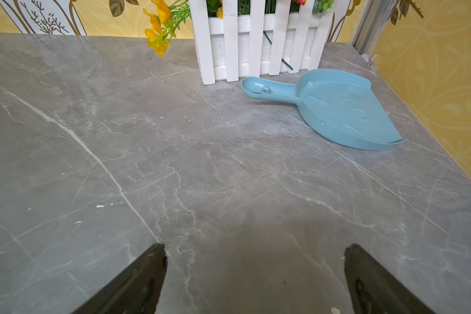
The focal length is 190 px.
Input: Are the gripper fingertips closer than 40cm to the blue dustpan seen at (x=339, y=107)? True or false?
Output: True.
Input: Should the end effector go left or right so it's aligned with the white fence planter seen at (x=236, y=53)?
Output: left
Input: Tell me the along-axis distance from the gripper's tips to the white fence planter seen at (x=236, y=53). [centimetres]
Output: 24.1
